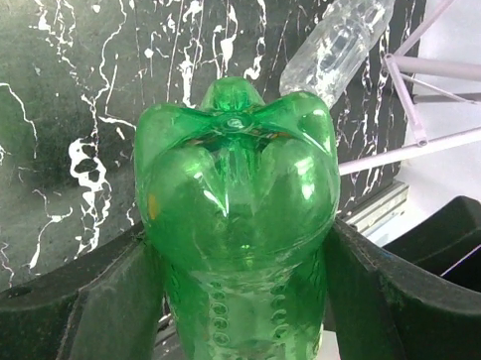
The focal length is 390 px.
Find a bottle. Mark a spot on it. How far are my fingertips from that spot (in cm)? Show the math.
Where the fingertips would meet: at (246, 222), depth ≈ 14.9 cm
Bottle: at (332, 53), depth ≈ 38.2 cm
Ahead = object depth - fingertip depth = 38.2 - 14.9 = 23.3 cm
Right of the fingertips ≈ 8.2 cm
Down from the fingertips ≈ -13.8 cm
Total distance = √(ahead² + right² + down²) = √(23.3² + 8.2² + (-13.8)²) = 28.3 cm
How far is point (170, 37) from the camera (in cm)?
30.6
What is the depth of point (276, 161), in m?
0.101
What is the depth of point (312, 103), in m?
0.111
